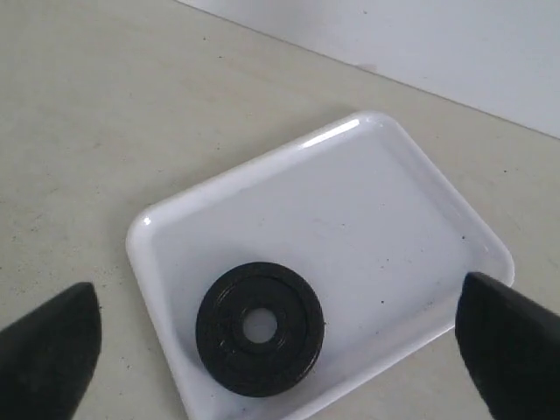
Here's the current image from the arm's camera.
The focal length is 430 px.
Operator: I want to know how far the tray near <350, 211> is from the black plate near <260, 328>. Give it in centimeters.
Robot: 12.9
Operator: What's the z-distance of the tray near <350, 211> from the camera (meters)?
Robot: 0.383
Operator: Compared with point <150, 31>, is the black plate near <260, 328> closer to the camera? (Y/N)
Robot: Y
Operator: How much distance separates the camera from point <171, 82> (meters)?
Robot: 0.472
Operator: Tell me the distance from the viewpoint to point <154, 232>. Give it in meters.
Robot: 0.376
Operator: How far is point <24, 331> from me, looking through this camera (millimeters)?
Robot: 89
